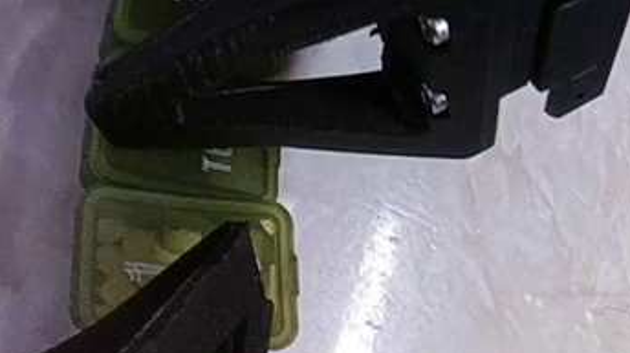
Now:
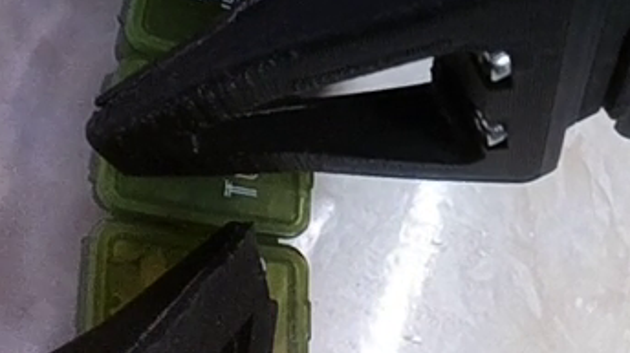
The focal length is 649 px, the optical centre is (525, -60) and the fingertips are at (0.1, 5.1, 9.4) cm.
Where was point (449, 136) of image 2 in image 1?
[400, 113]
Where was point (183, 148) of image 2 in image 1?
[170, 118]
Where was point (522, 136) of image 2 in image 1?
[462, 104]
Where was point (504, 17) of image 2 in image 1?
out of view
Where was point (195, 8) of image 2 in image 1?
[174, 7]
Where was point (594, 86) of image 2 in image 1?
[520, 55]
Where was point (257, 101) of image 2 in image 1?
[237, 67]
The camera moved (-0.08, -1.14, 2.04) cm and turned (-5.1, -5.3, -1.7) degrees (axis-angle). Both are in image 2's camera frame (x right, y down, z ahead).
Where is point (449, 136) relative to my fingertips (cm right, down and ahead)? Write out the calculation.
Match in image 1: (400, 113)
Lens distortion: small
With the camera's turn undone = (400, 113) rotated by (5.1, 5.3, 1.7) degrees = (459, 48)
Disparity in y = 48 − 136 = -88 px
Pixels from centre = 48 − (-60) = 108 px
Depth = (focal length × move down − pixels from centre × move ahead) ÷ disparity = (649 × (-1.14) − 108 × 2.04) ÷ (-88) = (-739.86 − 220.32) ÷ (-88) = -960.18 ÷ (-88) = 10.9 cm
Right of the camera = (x − centre x) × depth ÷ focal length = (449 − 525) × 10.9 ÷ 649 = -1.3 cm
Down from the camera = (y − centre y) × depth ÷ focal length = (136 − (-60)) × 10.9 ÷ 649 = 3.3 cm
From the fingertips = (right, down, depth) − fingertips = (-1.3, 3.3, 10.9) − (0.1, 5.1, 9.4) = (-1.4, -1.8, 1.5) cm
Would the fingertips close on that exact spot? no
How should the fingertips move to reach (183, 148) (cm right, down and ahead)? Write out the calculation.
Match in image 1: (170, 118)
Lens distortion: noticeable, but triangulation still works here
With the camera's turn undone = (170, 118) rotated by (5.1, 5.3, 1.7) degrees = (246, 42)
Disparity in y = 42 − 148 = -106 px
Pixels from centre = 42 − (-60) = 102 px
Depth = (focal length × move down − pixels from centre × move ahead) ÷ disparity = (649 × (-1.14) − 102 × 2.04) ÷ (-106) = (-739.86 − 208.08) ÷ (-106) = -947.94 ÷ (-106) = 8.9 cm
Right of the camera ≈ -5.4 cm
Down from the camera ≈ 3.3 cm
From the fingertips = (right, down, depth) − fingertips = (-5.4, 3.3, 8.9) − (0.1, 5.1, 9.4) = (-5.5, -1.8, -0.5) cm
Would the fingertips close on that exact spot? no
